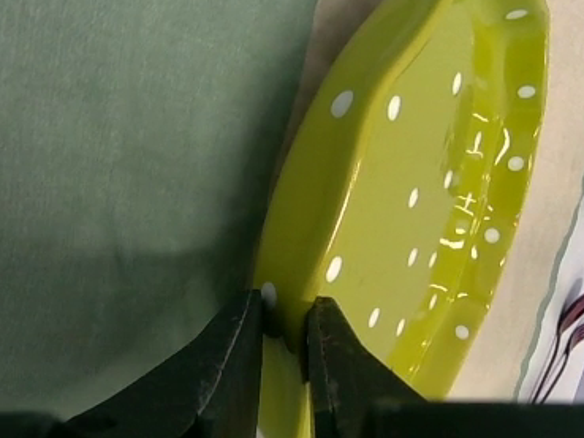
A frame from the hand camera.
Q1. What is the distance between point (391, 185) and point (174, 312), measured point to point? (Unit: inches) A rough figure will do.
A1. I get 3 inches.

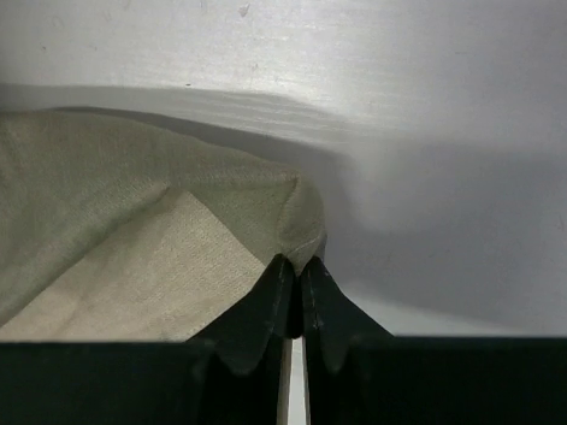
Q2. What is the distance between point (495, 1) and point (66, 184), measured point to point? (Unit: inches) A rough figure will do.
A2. I get 5 inches.

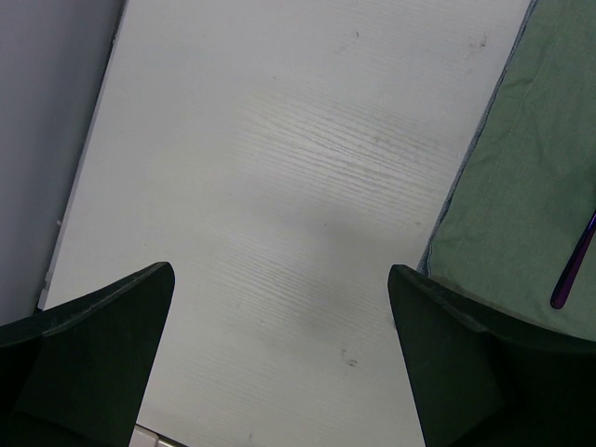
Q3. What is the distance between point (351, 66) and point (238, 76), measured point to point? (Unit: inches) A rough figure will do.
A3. I get 4 inches.

